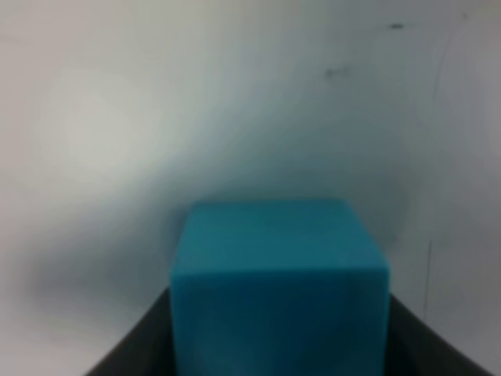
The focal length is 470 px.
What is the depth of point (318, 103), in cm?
10.3
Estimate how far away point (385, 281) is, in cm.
7.9
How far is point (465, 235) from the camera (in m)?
0.11
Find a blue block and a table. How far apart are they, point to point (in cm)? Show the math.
Blue block: at (279, 258), depth ≈ 8.1 cm
Table: at (102, 117), depth ≈ 10.2 cm
Difference in the image plane ≈ 4.6 cm
Depth difference = 10.2 − 8.1 = 2.1 cm
Straight-line distance = √(difference in the image plane² + depth difference²) = √(4.6² + 2.1²) = 5.1 cm
